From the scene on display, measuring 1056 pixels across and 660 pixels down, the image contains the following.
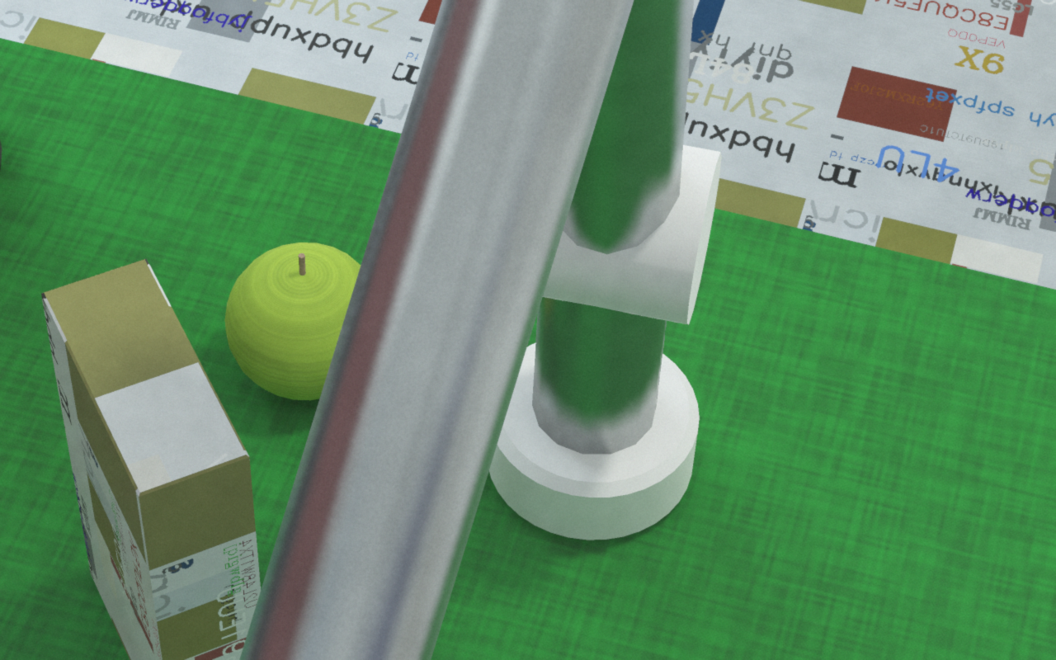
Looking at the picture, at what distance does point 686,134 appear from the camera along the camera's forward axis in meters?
1.960

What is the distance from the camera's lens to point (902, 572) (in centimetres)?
94.1

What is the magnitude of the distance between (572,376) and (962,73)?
118.7cm

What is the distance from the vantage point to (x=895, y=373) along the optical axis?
3.288 ft

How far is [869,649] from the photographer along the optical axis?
0.919 meters

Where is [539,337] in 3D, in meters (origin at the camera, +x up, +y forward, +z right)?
(-0.003, 0.903, 0.004)

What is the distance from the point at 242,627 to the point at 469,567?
127mm

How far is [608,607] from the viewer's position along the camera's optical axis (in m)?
0.926

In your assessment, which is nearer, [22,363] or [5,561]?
[5,561]

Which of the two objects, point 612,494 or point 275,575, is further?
point 612,494

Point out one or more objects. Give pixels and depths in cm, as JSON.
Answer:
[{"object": "box", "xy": [153, 470], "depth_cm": 76.0}]

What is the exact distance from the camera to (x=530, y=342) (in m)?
1.006

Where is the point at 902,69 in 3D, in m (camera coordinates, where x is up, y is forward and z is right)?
(0.209, 2.015, 0.300)

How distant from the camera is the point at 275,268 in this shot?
95.3cm

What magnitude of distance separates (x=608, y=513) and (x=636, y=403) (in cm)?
4.6

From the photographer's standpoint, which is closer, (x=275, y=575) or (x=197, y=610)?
(x=275, y=575)

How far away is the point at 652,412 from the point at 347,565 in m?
0.334

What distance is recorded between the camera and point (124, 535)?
81.1 cm
